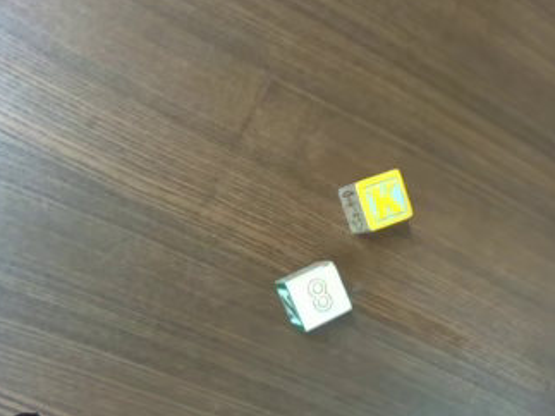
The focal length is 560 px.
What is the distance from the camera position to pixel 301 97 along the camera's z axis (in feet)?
1.136

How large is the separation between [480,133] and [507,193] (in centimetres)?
4.5

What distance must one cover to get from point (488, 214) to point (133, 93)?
0.777ft

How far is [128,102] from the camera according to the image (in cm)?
32.3

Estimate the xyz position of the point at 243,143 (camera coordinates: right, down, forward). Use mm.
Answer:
(-19, -37, 335)

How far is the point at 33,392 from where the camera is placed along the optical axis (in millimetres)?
297

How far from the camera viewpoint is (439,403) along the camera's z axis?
34.6cm

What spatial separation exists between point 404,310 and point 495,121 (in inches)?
5.72

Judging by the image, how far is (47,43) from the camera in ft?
1.041

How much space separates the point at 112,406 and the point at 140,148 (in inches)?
5.60

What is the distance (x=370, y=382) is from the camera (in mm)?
337

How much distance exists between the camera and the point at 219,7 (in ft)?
1.118

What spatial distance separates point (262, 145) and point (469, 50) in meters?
0.161

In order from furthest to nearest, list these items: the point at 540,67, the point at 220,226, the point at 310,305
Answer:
the point at 540,67, the point at 220,226, the point at 310,305

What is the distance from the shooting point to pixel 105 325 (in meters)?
0.308

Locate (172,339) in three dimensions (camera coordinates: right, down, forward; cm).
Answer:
(-5.8, 7.4, 31.5)

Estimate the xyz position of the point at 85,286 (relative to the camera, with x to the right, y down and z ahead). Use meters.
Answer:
(-0.103, 0.043, 0.308)

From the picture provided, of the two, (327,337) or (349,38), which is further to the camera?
(349,38)

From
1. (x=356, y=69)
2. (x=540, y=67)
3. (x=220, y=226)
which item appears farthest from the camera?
(x=540, y=67)

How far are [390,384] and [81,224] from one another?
0.674 feet

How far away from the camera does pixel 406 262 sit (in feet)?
1.150

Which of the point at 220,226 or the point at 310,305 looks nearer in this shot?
the point at 310,305
